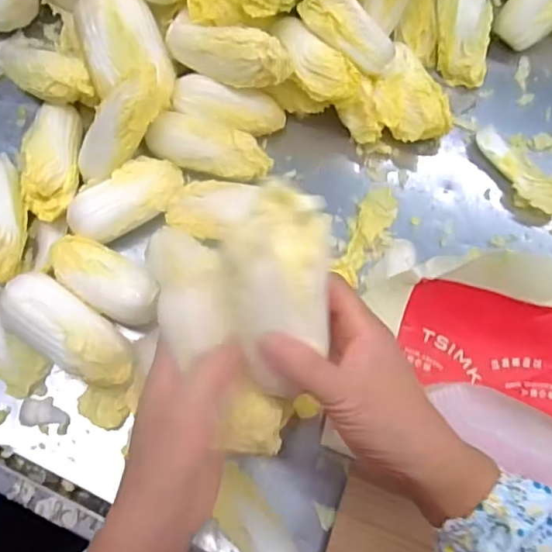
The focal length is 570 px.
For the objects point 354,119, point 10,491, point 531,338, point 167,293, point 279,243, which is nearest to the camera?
point 279,243

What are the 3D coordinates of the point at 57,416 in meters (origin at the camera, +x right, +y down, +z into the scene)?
(-0.187, 0.121, 0.482)

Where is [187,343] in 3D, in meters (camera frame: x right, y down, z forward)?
(-0.051, 0.039, 0.324)

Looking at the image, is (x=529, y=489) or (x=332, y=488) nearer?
(x=529, y=489)

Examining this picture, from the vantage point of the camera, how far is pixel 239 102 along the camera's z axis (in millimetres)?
546

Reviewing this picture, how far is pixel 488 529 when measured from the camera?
0.296m

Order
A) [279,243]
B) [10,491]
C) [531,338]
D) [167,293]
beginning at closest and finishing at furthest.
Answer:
[279,243]
[167,293]
[10,491]
[531,338]

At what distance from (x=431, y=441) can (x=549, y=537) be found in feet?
0.246

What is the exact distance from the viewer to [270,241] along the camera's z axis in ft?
0.933

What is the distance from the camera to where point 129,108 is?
47.9cm

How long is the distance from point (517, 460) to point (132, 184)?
0.397 meters

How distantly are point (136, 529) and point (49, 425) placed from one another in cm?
22.4

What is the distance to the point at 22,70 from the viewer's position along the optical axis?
0.521 m

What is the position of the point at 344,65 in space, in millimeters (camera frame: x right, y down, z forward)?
(63, -192, 519)

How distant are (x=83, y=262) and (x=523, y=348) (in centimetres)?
38.7

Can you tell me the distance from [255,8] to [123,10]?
0.129 metres

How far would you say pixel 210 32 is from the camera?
50.6 centimetres

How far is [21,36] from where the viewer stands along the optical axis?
2.000ft

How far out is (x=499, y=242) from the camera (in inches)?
21.58

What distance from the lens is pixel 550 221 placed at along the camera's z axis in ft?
1.837

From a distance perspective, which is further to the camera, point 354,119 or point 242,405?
point 354,119

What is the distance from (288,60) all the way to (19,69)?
0.249 meters

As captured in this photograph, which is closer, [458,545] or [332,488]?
[458,545]
